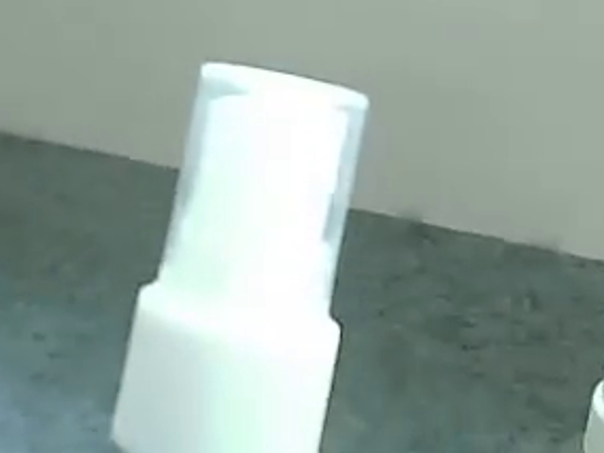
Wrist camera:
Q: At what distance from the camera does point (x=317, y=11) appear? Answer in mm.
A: It's 427 millimetres away.
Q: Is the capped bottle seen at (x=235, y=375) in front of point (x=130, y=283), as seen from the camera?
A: Yes.
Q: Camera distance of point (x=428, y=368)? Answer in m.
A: I'd say 0.387 metres.
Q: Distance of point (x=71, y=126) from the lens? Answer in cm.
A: Estimated at 54.7 centimetres.
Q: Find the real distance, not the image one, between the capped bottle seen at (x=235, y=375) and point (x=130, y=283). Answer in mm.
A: Roughly 362 millimetres in a straight line.
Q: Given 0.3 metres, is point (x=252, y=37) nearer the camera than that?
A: No.
